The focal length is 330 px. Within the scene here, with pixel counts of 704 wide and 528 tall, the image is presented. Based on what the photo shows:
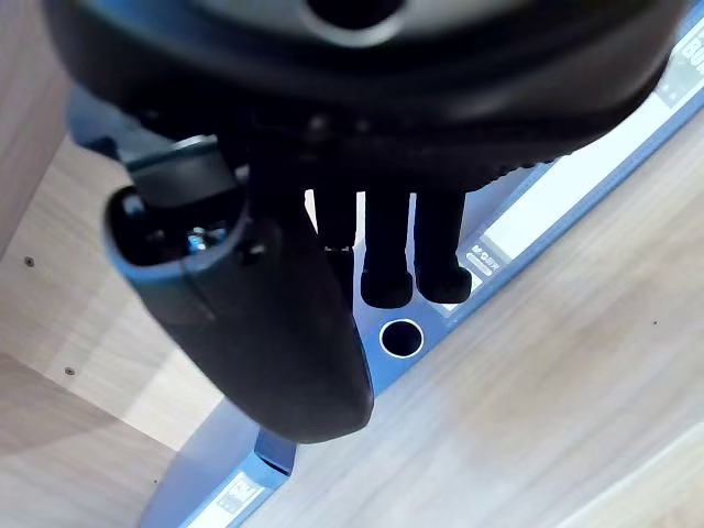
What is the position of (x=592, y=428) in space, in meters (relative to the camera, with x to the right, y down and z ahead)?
(0.084, 0.058, 0.119)

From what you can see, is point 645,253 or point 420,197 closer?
point 420,197

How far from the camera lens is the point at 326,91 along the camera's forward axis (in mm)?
45

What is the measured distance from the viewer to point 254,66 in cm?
4.3

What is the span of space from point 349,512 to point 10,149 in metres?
0.46

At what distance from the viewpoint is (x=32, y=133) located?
338mm

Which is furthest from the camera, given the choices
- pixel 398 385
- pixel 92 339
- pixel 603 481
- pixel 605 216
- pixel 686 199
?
pixel 92 339

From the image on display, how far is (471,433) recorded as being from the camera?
0.16m

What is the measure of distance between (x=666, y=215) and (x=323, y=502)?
245 mm

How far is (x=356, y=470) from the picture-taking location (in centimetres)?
20.7

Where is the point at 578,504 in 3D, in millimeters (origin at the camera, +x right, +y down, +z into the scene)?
(71, 77, 107)

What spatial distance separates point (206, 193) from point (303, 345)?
0.03 metres

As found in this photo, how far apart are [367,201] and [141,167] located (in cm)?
8.9

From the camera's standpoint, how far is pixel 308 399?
0.07 metres

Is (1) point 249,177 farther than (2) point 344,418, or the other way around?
(2) point 344,418

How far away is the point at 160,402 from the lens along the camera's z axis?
0.47 meters

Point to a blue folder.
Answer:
(517,237)

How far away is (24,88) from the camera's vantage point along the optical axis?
30.1 cm
